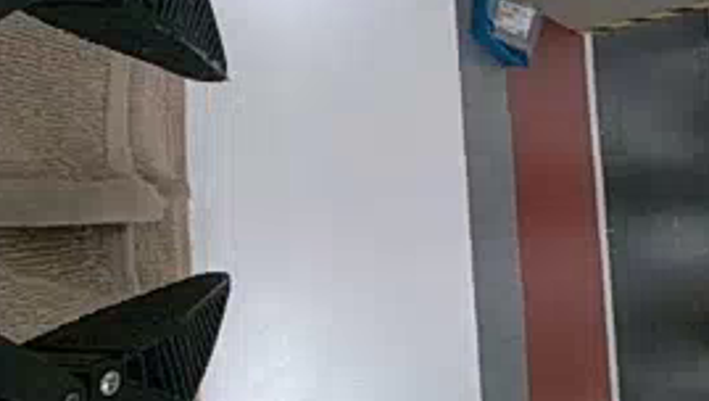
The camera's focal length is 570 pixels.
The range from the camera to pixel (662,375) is 3.4 m.
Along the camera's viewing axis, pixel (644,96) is 3.5 m out.
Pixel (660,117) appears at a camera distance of 3.8 m.
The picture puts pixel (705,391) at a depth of 4.1 m.
